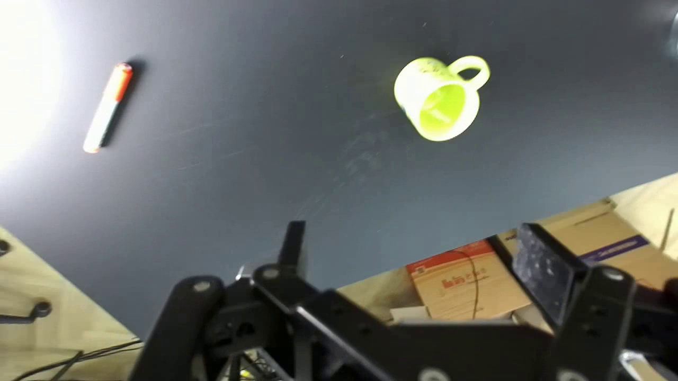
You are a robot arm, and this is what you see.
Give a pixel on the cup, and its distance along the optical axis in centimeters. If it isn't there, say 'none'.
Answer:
(416, 89), 51.9 cm
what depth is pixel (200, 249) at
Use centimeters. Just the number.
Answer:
70.2
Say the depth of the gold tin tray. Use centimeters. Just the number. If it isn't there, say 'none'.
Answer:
none
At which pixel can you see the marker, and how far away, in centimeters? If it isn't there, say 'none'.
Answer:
(107, 109), 51.0 cm
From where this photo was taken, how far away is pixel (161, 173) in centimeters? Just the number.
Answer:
59.6
